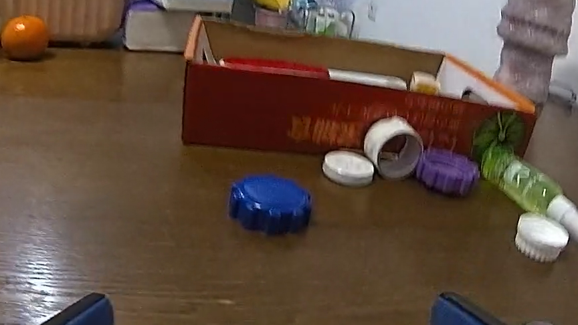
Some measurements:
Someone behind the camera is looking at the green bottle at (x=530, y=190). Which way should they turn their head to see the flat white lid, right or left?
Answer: left
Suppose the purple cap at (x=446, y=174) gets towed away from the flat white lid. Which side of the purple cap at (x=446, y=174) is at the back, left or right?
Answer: left
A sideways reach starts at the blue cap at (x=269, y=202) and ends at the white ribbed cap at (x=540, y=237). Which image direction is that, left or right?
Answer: right
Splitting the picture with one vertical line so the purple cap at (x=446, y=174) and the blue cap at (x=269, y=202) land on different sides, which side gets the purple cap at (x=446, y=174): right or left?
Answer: right
